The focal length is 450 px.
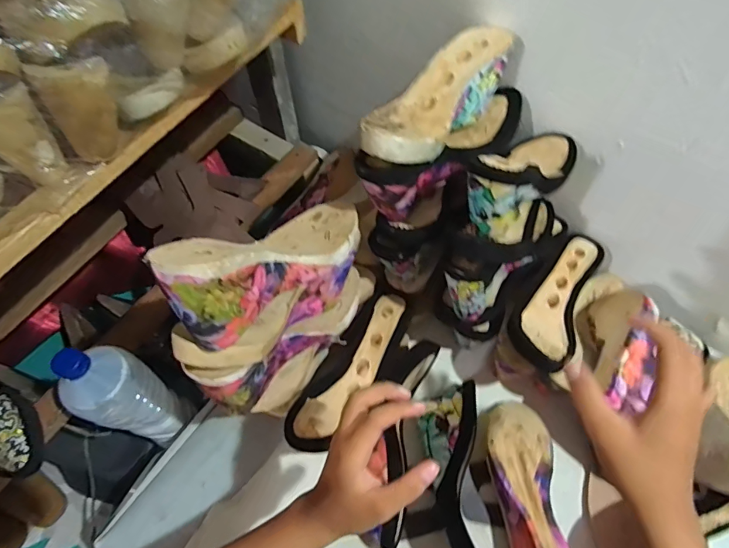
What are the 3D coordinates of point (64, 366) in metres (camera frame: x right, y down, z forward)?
(-0.310, 0.096, 0.471)

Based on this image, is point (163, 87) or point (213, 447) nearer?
point (163, 87)

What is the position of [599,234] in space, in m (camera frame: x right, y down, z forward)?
(0.334, -0.055, 0.629)

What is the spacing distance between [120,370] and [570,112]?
604 mm

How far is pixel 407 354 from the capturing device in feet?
1.84

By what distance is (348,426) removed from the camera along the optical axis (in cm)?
35.1

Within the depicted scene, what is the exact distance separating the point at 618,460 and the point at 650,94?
384 mm

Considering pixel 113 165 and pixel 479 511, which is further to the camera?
pixel 479 511

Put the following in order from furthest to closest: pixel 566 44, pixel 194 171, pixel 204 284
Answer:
pixel 194 171 > pixel 566 44 > pixel 204 284

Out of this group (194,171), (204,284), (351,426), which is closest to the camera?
(204,284)

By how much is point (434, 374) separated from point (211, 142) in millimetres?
556

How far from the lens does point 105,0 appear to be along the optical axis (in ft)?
1.16

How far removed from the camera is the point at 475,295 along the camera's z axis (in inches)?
19.22

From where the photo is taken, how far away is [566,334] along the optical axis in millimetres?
555

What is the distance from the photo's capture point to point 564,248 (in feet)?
2.04

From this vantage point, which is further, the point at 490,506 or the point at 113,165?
the point at 490,506

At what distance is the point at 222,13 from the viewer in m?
0.45

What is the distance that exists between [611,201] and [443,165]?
245 millimetres

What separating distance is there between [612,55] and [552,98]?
7.7cm

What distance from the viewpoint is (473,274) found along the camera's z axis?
464 mm

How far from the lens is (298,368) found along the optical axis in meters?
0.54

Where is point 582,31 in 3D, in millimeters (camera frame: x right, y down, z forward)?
(226, -249, 469)

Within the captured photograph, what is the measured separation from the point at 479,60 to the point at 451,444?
1.436 feet
